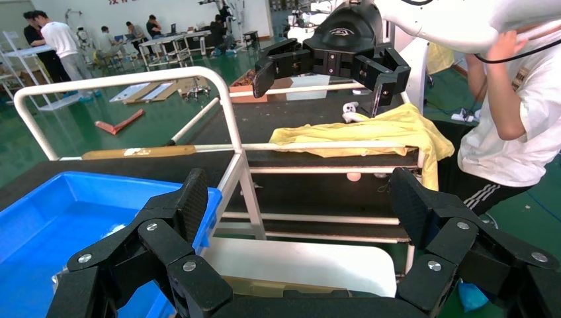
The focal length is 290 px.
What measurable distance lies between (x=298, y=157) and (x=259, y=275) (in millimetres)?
575

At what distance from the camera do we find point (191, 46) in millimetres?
6348

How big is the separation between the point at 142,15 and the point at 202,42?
4.681 feet

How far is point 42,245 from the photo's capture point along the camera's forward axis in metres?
0.513

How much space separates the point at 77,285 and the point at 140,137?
4155 millimetres

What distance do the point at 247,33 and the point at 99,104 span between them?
3325mm

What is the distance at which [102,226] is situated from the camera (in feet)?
1.809

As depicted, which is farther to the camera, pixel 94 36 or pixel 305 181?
pixel 94 36

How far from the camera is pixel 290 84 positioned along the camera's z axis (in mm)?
2039

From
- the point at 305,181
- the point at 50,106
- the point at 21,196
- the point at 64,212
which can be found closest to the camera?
the point at 64,212

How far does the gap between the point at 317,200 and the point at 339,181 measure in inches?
7.55

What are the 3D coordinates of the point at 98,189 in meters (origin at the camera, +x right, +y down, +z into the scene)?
(-0.379, 0.057, 0.594)

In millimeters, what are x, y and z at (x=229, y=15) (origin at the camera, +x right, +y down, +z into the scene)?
(-1093, -3124, 6094)

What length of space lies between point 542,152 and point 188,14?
22.077 ft

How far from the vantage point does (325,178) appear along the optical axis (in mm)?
1641

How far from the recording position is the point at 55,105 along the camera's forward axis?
510.8cm

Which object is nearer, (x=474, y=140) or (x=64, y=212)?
(x=64, y=212)

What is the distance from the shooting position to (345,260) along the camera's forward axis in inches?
28.65

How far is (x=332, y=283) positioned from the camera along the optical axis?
0.675m

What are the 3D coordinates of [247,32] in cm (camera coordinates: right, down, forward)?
(-75.8, -287.4, 636.3)

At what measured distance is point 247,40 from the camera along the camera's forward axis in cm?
638.2

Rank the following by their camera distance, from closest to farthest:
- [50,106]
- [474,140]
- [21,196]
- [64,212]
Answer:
1. [64,212]
2. [21,196]
3. [474,140]
4. [50,106]

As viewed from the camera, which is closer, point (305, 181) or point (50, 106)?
point (305, 181)
